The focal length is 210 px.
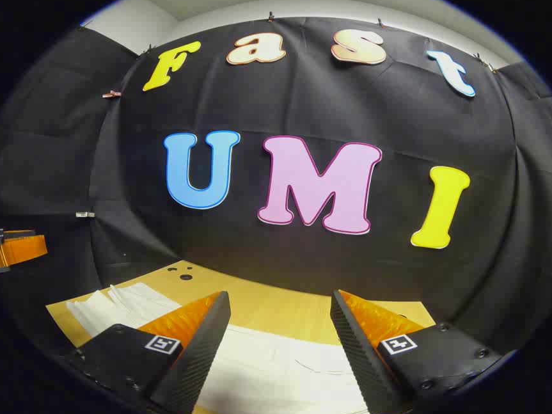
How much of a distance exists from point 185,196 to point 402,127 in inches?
32.10

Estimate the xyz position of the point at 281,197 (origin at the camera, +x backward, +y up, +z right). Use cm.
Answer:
(-64.9, 3.5, 1.6)

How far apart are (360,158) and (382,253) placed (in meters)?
0.362

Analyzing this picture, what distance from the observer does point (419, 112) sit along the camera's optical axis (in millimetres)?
482

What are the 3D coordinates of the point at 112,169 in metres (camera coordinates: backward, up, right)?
(-0.779, 0.215, -0.827)

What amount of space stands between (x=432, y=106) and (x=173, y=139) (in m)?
0.959

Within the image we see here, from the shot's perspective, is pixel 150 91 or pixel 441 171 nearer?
pixel 441 171

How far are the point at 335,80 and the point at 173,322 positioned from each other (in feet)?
2.456

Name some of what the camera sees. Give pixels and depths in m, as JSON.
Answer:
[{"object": "light wooden table", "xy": [267, 306], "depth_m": 0.644}]

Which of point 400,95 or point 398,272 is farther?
point 398,272

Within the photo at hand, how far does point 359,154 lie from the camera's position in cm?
56.5

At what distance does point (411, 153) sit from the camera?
20.55 inches

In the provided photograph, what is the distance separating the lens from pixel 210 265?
82.4 cm

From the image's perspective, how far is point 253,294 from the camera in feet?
2.357

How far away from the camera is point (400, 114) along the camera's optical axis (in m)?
0.505

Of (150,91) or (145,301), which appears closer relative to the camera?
(145,301)

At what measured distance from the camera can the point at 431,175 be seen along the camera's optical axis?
0.513m

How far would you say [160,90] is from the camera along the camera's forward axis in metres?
0.656
